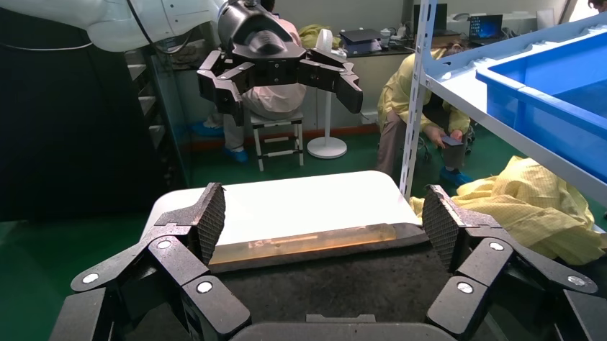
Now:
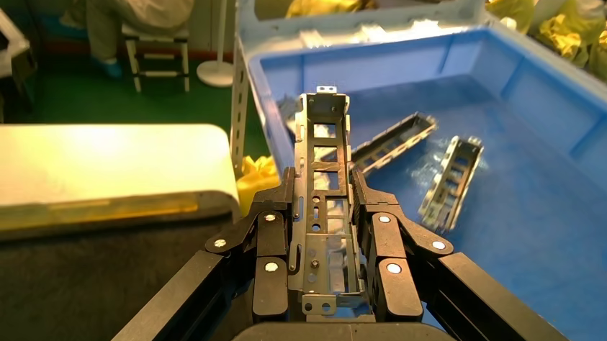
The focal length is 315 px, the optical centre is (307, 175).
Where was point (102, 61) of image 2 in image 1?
[233, 150]
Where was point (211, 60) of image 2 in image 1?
[318, 136]
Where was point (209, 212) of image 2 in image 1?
[412, 240]
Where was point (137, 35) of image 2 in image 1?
[262, 123]
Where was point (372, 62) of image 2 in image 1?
[598, 54]
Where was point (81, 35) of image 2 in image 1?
[217, 133]
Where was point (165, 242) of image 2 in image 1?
[380, 269]
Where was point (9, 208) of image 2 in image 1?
[244, 245]
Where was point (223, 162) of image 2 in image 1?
[400, 199]
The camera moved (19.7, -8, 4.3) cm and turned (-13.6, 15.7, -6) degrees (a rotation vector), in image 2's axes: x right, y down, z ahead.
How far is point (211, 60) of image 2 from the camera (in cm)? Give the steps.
In image 1: (318, 136)
Lens distortion: small
Corrected for the turn = (318, 136) rotated by (13.6, -15.7, 6) degrees = (237, 50)
Parallax in x = 237 - 211 = 26 px
Pixels from centre = 237 - 307 = -70 px
Depth = (focal length * move right - pixels from centre * move ahead) / parallax = (315 * 19.7 - (-70) * 4.3) / 26 = (6205.5 - (-301)) / 26 = 6506.5 / 26 = 250.2 cm
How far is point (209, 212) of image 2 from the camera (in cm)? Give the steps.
In image 1: (412, 240)
Lens distortion: small
Corrected for the turn = (412, 240) rotated by (13.6, -15.7, 6) degrees = (318, 168)
Parallax in x = 318 - 209 = 109 px
Pixels from centre = 318 - 307 = 11 px
Depth = (focal length * move right - pixels from centre * move ahead) / parallax = (315 * 19.7 - 11 * 4.3) / 109 = (6205.5 - 47.3) / 109 = 6158.2 / 109 = 56.5 cm
